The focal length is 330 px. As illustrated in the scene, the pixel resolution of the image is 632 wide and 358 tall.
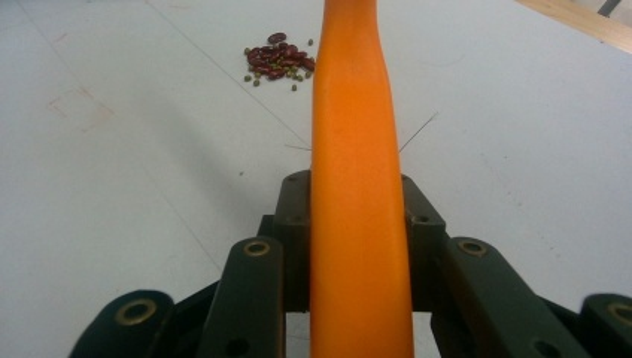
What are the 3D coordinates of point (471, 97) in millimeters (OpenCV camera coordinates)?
(124, -64, 257)

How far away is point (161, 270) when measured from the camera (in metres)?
0.172

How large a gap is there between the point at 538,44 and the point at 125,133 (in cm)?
36.0

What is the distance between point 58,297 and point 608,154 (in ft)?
1.168

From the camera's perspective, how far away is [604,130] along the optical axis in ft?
0.800

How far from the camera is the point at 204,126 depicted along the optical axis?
0.746 feet

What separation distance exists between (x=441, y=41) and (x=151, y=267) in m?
0.295

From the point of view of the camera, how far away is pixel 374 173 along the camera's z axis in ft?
0.266

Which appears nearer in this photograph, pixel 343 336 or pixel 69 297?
pixel 343 336

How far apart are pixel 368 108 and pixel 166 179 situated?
158 millimetres

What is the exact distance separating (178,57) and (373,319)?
0.268 m

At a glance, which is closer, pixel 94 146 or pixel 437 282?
pixel 437 282

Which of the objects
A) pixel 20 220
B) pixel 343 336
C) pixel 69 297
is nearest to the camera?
pixel 343 336

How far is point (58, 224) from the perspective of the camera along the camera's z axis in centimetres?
18.3

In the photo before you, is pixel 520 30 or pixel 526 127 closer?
pixel 526 127

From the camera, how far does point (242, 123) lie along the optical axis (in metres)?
0.230

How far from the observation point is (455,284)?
0.065 meters

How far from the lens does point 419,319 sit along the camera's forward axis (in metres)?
0.170

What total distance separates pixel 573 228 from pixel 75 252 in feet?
0.952

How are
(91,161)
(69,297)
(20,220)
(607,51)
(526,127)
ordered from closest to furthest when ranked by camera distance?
1. (69,297)
2. (20,220)
3. (91,161)
4. (526,127)
5. (607,51)

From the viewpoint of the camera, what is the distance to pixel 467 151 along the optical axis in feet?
0.745

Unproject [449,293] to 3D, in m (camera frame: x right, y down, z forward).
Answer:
(0.029, 0.024, 0.069)

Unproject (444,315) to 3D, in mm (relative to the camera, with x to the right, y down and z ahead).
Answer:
(29, 30, 71)
